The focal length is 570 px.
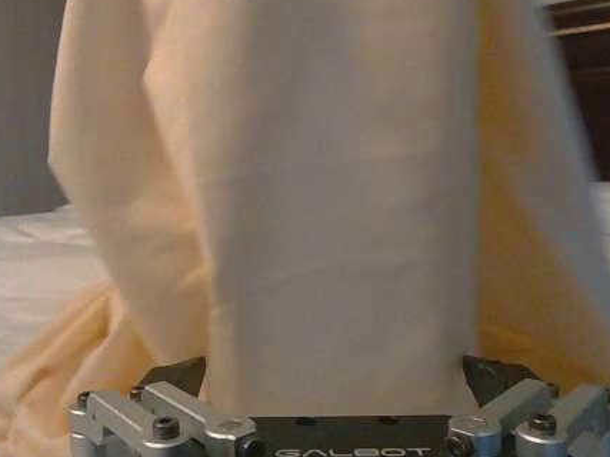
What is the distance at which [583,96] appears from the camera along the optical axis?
5.225 feet

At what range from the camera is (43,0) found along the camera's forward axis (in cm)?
332.2

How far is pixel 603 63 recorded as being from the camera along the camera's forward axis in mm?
1521

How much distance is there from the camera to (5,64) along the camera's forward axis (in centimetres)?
318.5

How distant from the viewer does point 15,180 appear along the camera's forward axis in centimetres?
329.0
